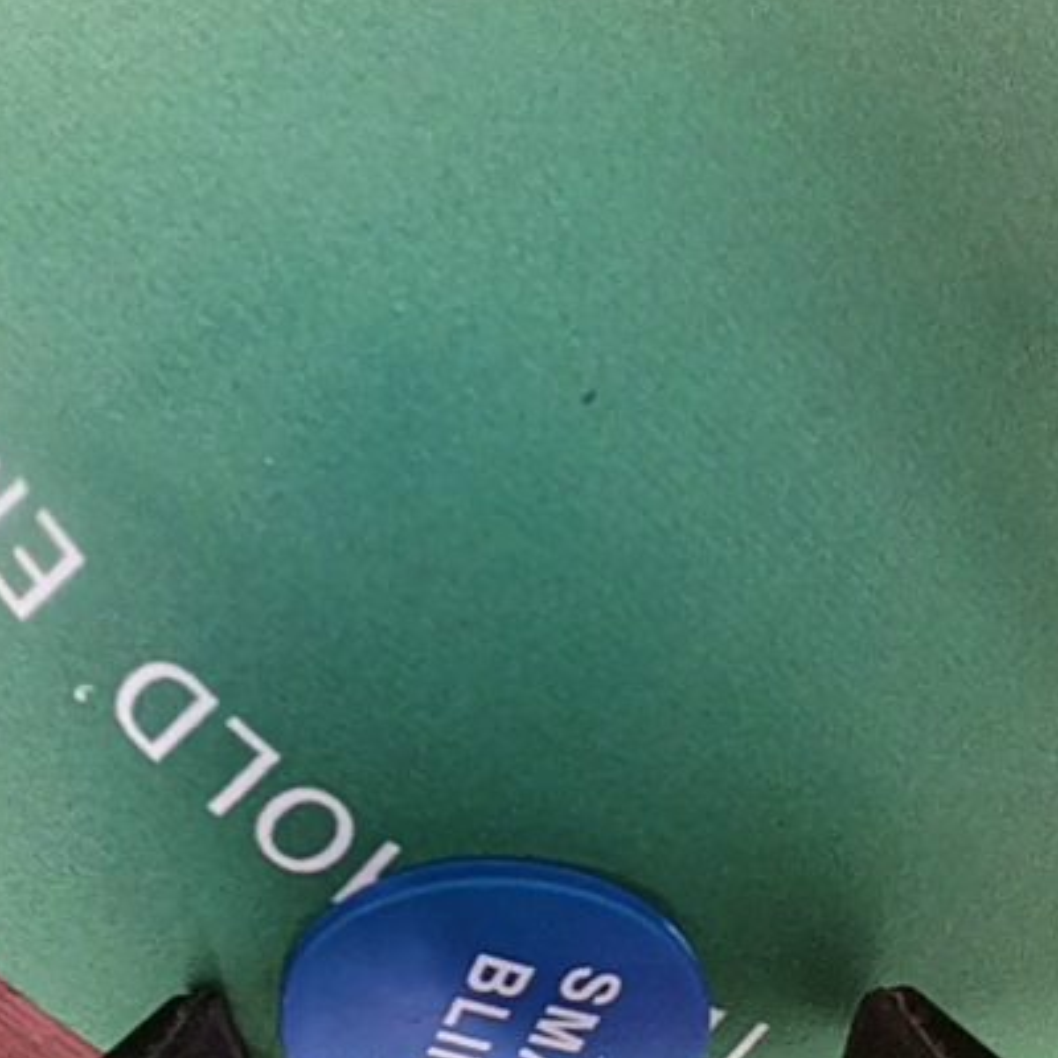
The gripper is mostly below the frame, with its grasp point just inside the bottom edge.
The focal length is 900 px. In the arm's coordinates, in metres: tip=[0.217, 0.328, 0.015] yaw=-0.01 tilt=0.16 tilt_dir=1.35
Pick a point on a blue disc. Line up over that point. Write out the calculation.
Blue disc: pixel (490, 1014)
Spot straight below the gripper: (543, 1053)
Error right in the image ≈ -0.006 m
Error up in the image ≈ 0.008 m
Image right, in the arm's axes = (cos(yaw), sin(yaw)) = (cos(-0.01), sin(-0.01)) = (1.000, -0.010)
Image up, in the arm's axes = (-sin(yaw), cos(yaw)) = (0.010, 1.000)
Move = error right · image right + error up · image up = -0.006 · (1.000, -0.010) + 0.008 · (0.010, 1.000) = (-0.006, 0.008) m
Goal = tip + move = (0.217, 0.328) + (-0.006, 0.008) = (0.211, 0.336) m
Distance to move = √((-0.006)² + 0.008²) = 0.010 m
Lined up to begin with (within 0.02 m)? 0.010 < 0.02, so yes
